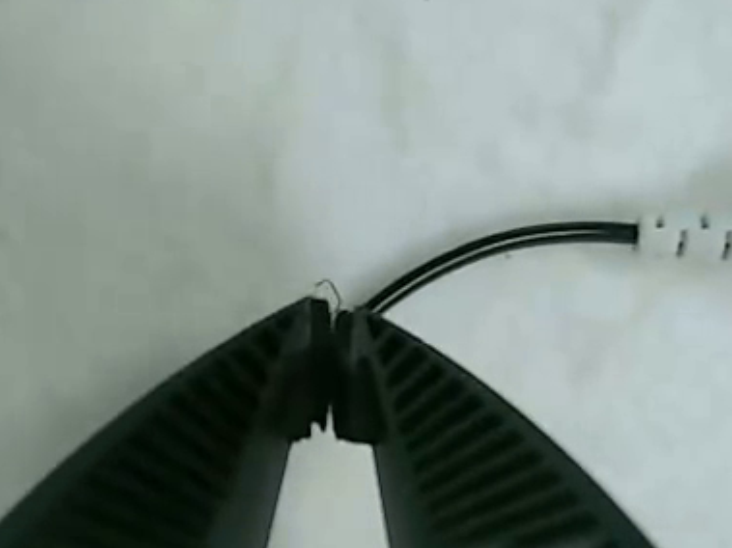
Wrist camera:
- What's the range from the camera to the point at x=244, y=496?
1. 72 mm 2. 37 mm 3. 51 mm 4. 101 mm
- 4
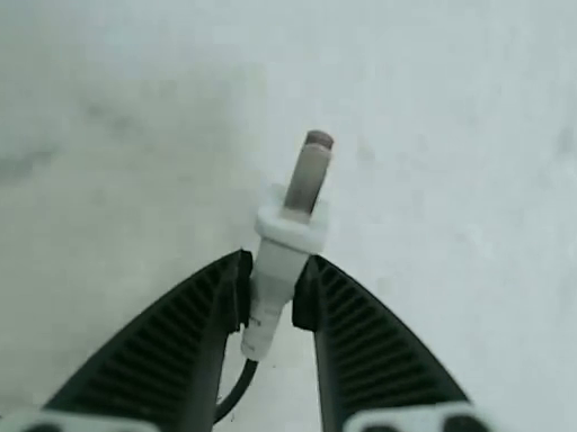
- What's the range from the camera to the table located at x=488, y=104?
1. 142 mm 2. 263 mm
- 1
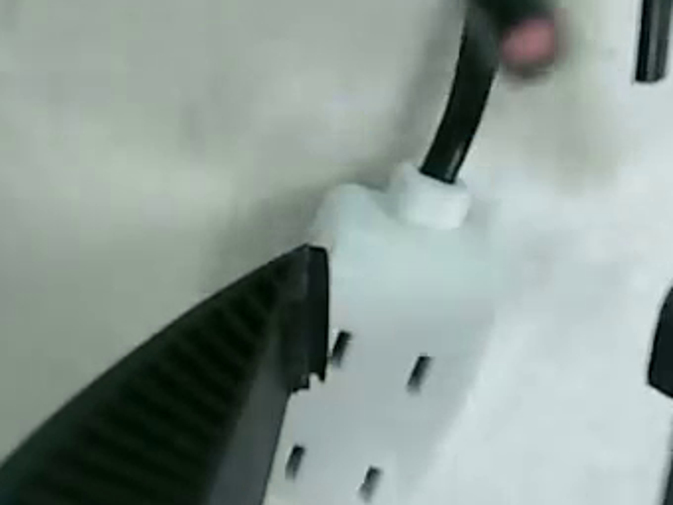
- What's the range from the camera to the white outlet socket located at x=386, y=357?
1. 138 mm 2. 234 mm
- 1
